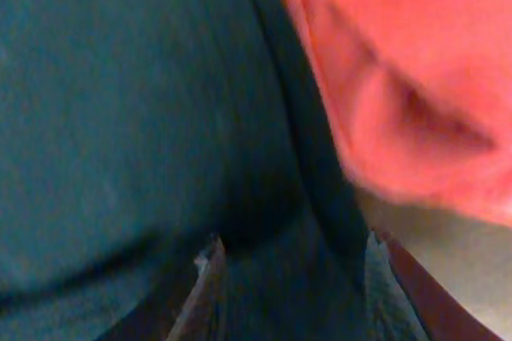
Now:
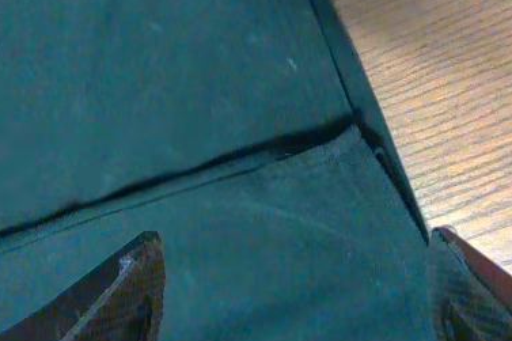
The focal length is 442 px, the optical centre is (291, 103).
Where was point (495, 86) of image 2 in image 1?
out of view
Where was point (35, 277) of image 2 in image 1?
out of view
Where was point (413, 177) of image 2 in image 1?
out of view
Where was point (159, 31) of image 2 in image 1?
out of view
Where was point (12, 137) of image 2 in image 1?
out of view
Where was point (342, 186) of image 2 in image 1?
out of view
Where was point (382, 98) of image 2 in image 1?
out of view
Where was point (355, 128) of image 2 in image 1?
out of view
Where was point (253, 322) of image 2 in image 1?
out of view
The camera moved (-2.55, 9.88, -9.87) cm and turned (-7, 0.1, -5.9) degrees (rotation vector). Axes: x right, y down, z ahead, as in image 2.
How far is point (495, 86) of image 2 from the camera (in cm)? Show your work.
Match in image 1: out of view, so can't triangulate
Estimated depth ≈ 21.8 cm
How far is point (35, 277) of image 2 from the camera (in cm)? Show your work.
Match in image 1: out of view, so can't triangulate
Estimated depth ≈ 25.3 cm
